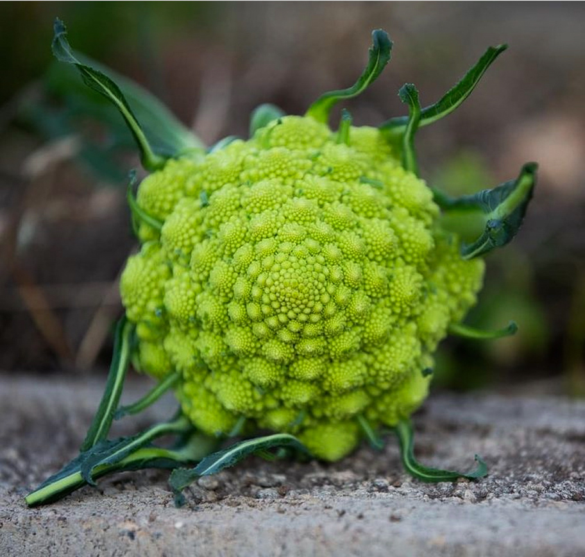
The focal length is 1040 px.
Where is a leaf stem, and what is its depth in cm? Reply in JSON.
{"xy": [117, 461], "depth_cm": 36.8}
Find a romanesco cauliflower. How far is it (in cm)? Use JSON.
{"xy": [288, 285], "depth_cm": 36.3}
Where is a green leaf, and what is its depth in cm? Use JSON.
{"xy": [124, 464], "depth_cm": 37.2}
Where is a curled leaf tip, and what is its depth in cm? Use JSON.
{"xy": [106, 92], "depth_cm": 38.9}
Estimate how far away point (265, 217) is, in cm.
37.3
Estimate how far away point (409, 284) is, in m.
0.386
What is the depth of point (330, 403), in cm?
39.3
